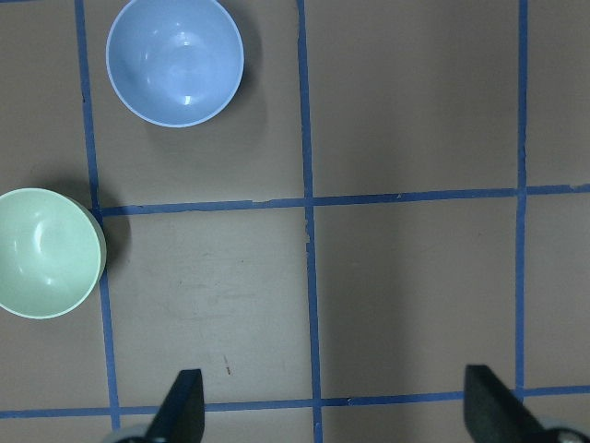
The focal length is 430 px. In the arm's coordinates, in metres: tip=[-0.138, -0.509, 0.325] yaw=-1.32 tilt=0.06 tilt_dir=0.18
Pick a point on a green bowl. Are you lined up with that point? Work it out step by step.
Green bowl: at (52, 240)
Going straight down, the gripper lands at: (309, 257)
Offset right in the image ≈ -0.291 m
Offset up in the image ≈ 0.027 m
Image right, in the arm's axes = (cos(yaw), sin(yaw)) = (cos(-1.32), sin(-1.32)) = (0.248, -0.969)
Image up, in the arm's axes = (-sin(yaw), cos(yaw)) = (0.969, 0.248)
Move = offset right * image right + offset up * image up = -0.291 * (0.248, -0.969) + 0.027 * (0.969, 0.248) = (-0.046, 0.289) m
New position = tip + move = (-0.138, -0.509) + (-0.046, 0.289) = (-0.184, -0.220) m
Distance to move = sqrt((-0.046)^2 + 0.289^2) = 0.293 m
Lined up (within 0.02 m)? 0.293 >= 0.02, so no
